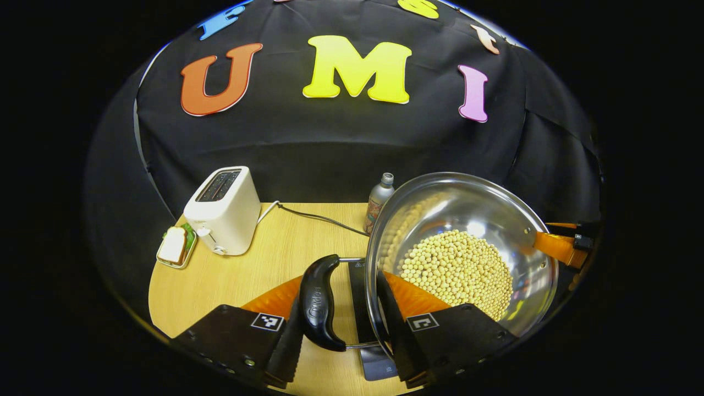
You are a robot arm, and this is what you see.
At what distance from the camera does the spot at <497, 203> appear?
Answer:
18.3 centimeters
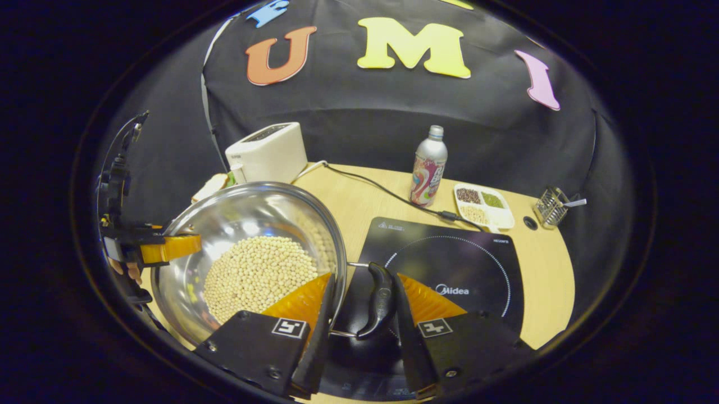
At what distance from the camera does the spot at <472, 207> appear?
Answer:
37.4 centimeters
